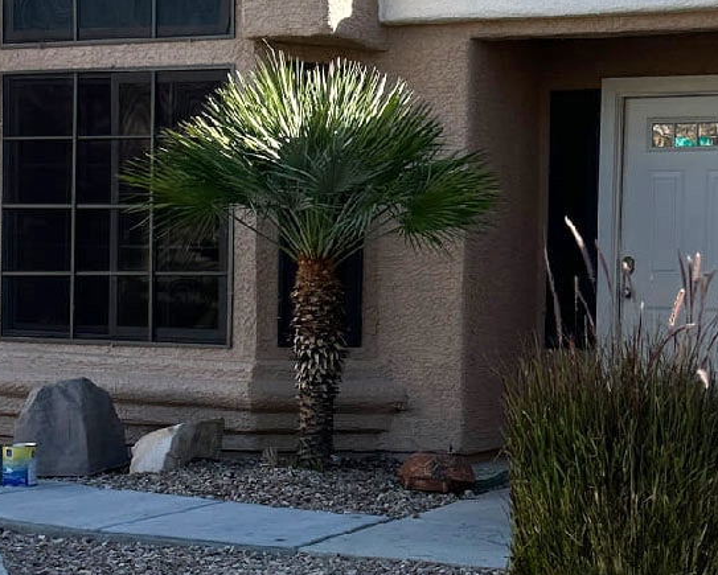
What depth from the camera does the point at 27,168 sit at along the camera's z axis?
35.2ft

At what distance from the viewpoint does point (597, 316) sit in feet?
34.0

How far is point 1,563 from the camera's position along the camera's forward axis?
21.8 ft

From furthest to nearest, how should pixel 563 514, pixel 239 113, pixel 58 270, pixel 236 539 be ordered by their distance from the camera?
pixel 58 270 > pixel 239 113 > pixel 236 539 > pixel 563 514

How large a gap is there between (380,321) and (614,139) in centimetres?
196

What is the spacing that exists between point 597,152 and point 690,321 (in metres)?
4.85

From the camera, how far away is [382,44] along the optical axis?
10.1 meters

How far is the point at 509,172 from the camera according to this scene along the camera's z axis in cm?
1042

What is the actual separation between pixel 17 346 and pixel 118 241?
3.33 feet

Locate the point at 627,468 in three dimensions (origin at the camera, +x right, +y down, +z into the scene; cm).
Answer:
(92, 62, 554)

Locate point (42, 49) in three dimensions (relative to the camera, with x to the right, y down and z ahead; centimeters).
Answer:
(-203, -154, 1059)

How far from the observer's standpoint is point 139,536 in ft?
25.3

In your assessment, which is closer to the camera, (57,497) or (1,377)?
(57,497)

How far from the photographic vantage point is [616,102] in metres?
10.5

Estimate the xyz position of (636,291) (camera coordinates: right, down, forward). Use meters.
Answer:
(1.79, 0.03, 10.39)

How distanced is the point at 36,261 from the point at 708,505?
20.3ft

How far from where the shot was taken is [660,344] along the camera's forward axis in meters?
5.67

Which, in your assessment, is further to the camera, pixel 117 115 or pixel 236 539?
pixel 117 115

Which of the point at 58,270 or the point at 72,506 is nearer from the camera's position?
the point at 72,506

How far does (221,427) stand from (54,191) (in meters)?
1.97

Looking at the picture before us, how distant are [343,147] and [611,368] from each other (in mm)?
3462

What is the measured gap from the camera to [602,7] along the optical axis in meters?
9.29

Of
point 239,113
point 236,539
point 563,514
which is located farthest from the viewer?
point 239,113
